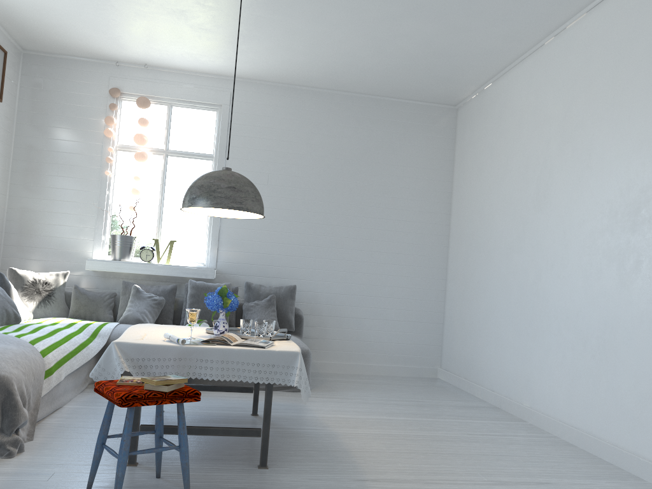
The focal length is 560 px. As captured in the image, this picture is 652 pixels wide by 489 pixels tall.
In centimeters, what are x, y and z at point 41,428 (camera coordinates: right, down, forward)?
(-197, 120, 391)

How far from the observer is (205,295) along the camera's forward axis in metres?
4.04

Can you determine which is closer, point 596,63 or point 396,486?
point 396,486

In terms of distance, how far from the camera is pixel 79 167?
271 inches

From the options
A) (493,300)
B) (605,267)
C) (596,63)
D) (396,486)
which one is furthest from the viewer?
(493,300)

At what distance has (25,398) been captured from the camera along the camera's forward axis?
3613 mm

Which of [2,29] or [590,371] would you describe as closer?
[590,371]

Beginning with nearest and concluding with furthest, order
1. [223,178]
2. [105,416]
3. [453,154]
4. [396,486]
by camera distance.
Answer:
[105,416] → [396,486] → [223,178] → [453,154]

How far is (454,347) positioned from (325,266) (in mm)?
1934

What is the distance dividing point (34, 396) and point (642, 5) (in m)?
5.18

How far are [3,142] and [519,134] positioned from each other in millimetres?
5784

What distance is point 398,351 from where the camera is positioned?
7.47 m

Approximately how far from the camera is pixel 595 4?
4756 mm

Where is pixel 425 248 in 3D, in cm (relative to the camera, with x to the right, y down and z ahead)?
(134, -9, 758)

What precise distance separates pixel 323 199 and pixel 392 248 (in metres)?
1.12

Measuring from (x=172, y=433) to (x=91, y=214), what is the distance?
434 centimetres

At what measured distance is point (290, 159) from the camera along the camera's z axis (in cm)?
732

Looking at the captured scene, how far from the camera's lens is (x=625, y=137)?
14.0 feet

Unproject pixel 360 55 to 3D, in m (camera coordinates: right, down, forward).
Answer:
(0.38, -2.20, 6.24)

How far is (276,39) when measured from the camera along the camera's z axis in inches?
236

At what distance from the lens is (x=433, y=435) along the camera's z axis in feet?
14.7

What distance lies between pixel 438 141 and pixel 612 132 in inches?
133

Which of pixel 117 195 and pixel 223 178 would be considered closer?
pixel 223 178
